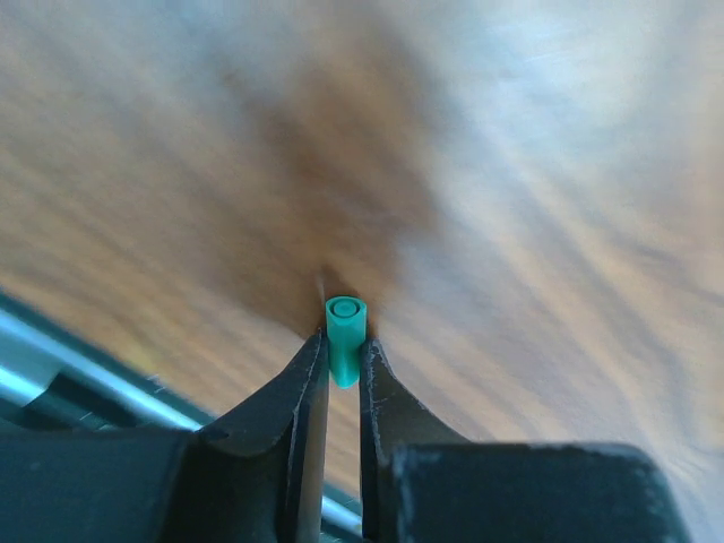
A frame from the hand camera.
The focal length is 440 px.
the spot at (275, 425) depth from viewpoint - 8.1 centimeters
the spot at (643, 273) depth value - 13.8 centimeters
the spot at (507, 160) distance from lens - 11.4 centimeters
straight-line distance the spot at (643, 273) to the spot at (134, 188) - 15.2 centimeters
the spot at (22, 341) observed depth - 15.0 centimeters
